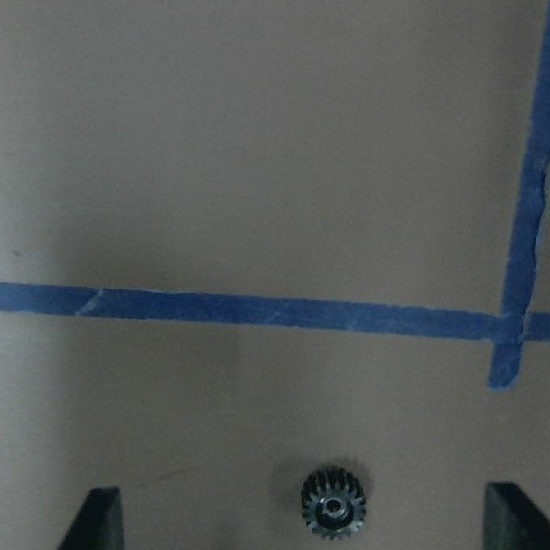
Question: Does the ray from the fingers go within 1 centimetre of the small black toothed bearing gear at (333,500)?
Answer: No

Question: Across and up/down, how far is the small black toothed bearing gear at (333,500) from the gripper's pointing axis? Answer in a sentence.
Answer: Move the gripper 0.6 inches to the right and 1.0 inches down.

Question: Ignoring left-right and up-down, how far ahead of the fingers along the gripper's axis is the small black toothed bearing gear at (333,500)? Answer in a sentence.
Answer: The small black toothed bearing gear at (333,500) lies ahead of the gripper tips, along the gripper axis, by 1.9 inches.

